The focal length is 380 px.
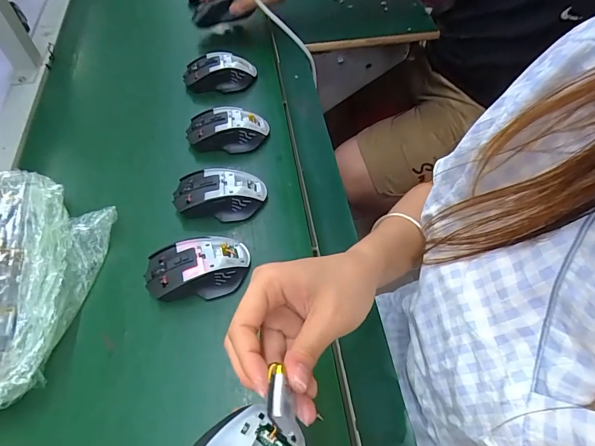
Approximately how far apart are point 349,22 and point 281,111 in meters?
0.301

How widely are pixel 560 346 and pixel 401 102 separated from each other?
0.792m

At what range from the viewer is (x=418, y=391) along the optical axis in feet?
1.114

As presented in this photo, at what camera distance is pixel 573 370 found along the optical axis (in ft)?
0.700

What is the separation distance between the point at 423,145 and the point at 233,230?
506 mm

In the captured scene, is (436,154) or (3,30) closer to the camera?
(3,30)

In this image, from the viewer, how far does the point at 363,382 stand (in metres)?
0.370

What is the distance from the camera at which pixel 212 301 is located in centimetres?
41.6

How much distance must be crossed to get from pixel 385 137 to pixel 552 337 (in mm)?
667

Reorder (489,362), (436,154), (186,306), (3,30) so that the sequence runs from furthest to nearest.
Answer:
(436,154) → (3,30) → (186,306) → (489,362)

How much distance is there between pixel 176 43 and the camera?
1240mm

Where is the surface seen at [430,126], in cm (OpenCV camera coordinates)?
(27.8, -20.3, 82.9)

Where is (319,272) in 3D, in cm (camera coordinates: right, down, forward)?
(1.4, 3.2, 24.5)

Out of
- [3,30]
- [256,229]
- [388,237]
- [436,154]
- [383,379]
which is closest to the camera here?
[388,237]

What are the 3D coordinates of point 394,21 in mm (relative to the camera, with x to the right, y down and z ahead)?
(190, -403, 790)

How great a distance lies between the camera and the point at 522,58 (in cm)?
71.1

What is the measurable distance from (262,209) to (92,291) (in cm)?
22.7

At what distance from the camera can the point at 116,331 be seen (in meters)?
0.393

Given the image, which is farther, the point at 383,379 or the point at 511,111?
the point at 383,379

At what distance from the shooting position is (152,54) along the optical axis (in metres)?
1.249

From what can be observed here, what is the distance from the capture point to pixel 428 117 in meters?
0.847

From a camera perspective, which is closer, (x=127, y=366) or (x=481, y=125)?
(x=481, y=125)

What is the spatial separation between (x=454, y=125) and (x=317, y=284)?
692 mm
